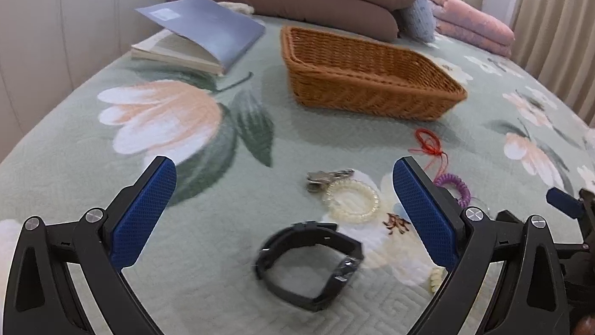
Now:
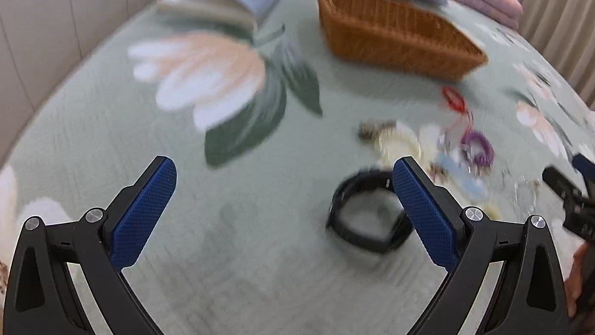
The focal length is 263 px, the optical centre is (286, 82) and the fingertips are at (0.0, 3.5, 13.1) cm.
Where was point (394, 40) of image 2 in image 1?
[358, 84]
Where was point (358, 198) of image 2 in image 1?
[292, 253]
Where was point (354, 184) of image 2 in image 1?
[284, 238]
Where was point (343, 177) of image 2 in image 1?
[278, 230]
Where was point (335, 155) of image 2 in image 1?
[279, 207]
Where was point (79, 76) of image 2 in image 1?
[50, 117]
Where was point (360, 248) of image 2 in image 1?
[289, 303]
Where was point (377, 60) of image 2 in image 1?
[343, 105]
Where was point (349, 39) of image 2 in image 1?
[310, 86]
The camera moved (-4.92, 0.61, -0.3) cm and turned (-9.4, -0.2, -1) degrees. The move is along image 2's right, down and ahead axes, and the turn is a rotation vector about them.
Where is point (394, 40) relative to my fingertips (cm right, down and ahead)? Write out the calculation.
Same point in image 1: (358, 84)
Lens distortion: too large to triangulate
Depth by eye ≈ 29.4 cm
Right of the camera ≈ 13.0 cm
Down from the camera ≈ -5.1 cm
Offset = (right, down, depth) - fingertips = (13.0, -5.1, 29.4) - (0.0, 3.5, 13.1) = (13.0, -8.6, 16.3) cm
Between the fingers? no
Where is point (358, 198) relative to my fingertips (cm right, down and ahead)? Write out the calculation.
Same point in image 1: (292, 253)
Lens distortion: too large to triangulate
Depth by eye ≈ 18.5 cm
Right of the camera ≈ 5.6 cm
Down from the camera ≈ 9.0 cm
Offset = (right, down, depth) - fingertips = (5.6, 9.0, 18.5) - (0.0, 3.5, 13.1) = (5.6, 5.5, 5.4) cm
Between the fingers? no
